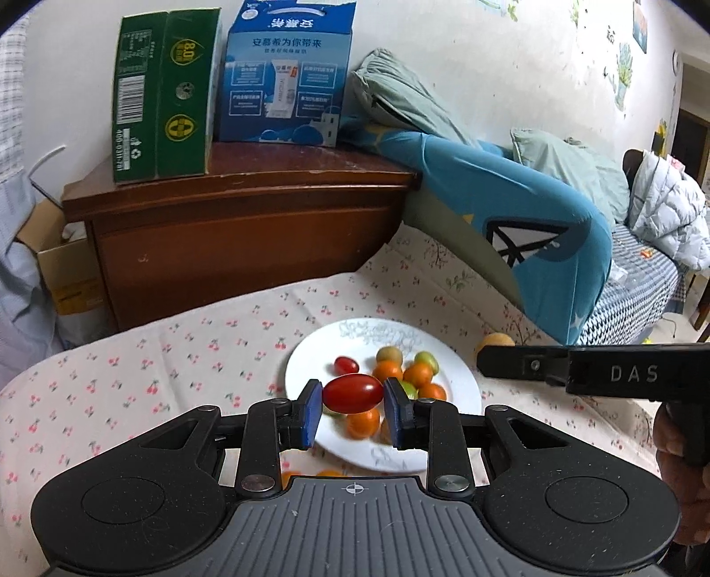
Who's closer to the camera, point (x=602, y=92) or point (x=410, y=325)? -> point (x=410, y=325)
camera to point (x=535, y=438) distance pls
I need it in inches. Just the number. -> 3.0
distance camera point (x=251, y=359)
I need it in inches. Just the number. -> 13.5
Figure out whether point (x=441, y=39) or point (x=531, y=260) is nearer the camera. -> point (x=531, y=260)
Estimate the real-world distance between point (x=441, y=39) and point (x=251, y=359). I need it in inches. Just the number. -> 38.8
